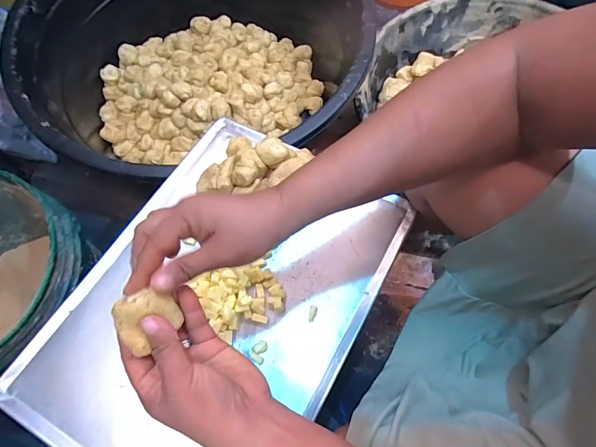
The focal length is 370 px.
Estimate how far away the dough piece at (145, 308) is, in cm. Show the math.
Edge pixels: (120, 343), (173, 297)
Actual size ≈ 5.3 cm
Size in pixels = sqrt((173 - 120)^2 + (343 - 297)^2) = 70 px
Depth = focal length * actual size / size in pixels = 370 * 5.3 / 70 = 28.0 cm
